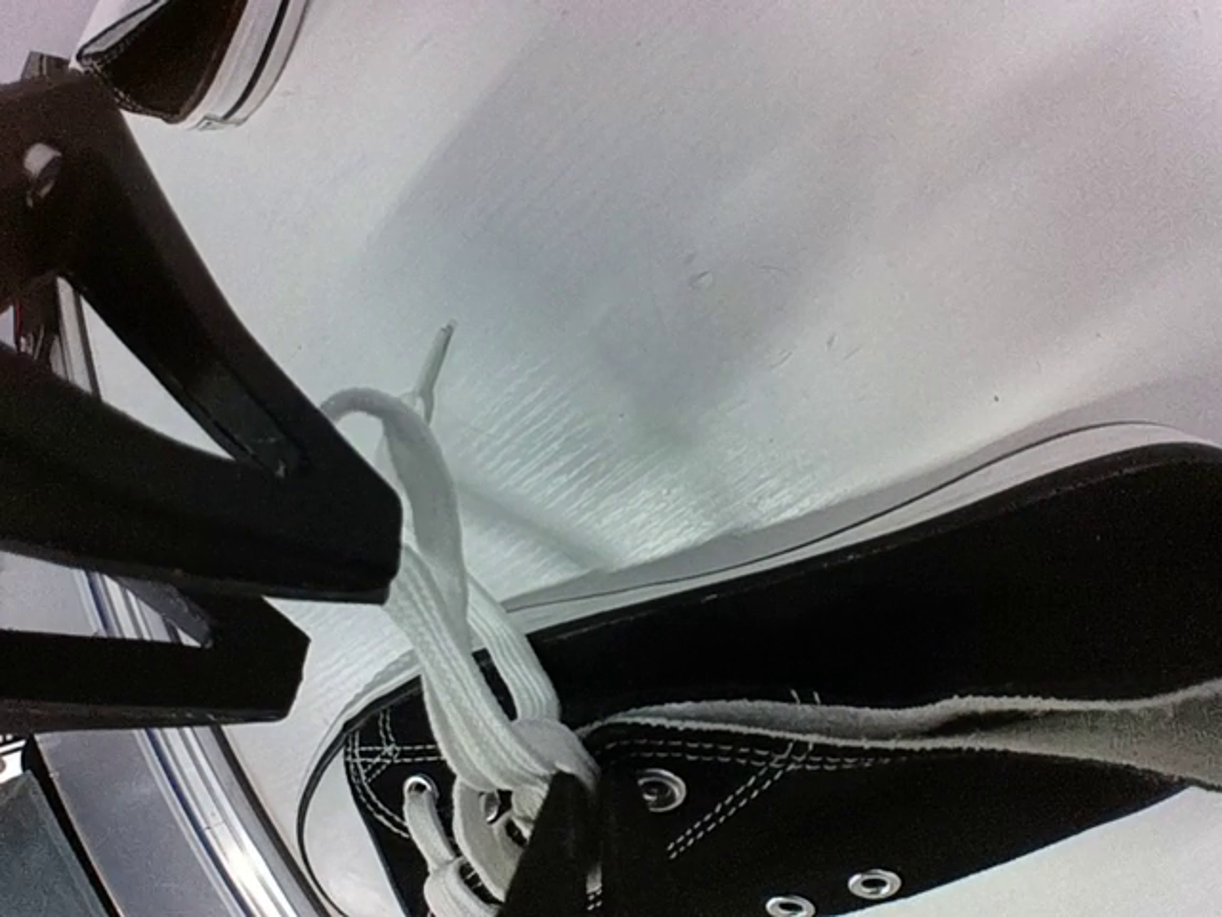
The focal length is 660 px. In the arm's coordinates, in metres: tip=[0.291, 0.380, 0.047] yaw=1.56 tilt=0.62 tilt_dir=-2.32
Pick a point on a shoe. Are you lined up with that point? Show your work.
Shoe: pixel (180, 62)
Going straight down, the gripper lands at: (611, 788)
Offset right in the image ≈ -0.167 m
Offset up in the image ≈ 0.183 m
Image right, in the arm's axes = (cos(yaw), sin(yaw)) = (cos(1.56), sin(1.56)) = (0.011, 1.000)
Image up, in the arm's axes = (-sin(yaw), cos(yaw)) = (-1.000, 0.011)
Move = offset right · image right + offset up · image up = -0.167 · (0.011, 1.000) + 0.183 · (-1.000, 0.011) = (-0.185, -0.165) m
New position = tip + move = (0.291, 0.380) + (-0.185, -0.165) = (0.106, 0.215) m
Distance to move = √((-0.185)² + (-0.165)²) = 0.248 m
Lined up (within 0.02 m)? 0.248 ≥ 0.02, so no
